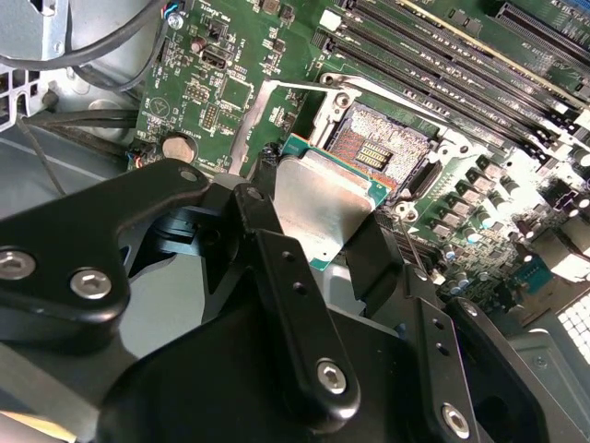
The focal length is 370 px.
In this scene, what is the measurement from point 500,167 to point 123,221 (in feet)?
0.721

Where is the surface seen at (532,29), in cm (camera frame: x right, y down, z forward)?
(12.1, -9.7, 18.3)

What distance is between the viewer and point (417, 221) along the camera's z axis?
25.6 cm

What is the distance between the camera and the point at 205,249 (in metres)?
0.112

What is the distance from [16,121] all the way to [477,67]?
26.8 cm

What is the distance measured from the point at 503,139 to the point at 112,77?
24.4 cm

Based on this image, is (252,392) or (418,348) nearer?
(252,392)

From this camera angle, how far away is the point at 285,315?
0.072 metres

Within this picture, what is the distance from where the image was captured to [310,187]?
0.143 meters

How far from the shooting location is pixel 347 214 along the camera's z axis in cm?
14.7

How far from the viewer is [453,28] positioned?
184 millimetres

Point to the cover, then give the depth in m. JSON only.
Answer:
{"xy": [252, 125], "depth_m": 0.224}

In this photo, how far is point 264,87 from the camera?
21.0 centimetres

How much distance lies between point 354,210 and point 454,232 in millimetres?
144

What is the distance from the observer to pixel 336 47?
194 millimetres

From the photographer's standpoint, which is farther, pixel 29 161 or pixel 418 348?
pixel 29 161

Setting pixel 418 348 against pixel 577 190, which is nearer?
pixel 418 348

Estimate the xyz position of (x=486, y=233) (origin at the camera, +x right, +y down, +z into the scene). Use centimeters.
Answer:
(13.7, 1.0, 25.9)

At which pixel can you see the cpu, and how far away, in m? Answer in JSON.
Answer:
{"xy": [318, 208], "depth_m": 0.146}
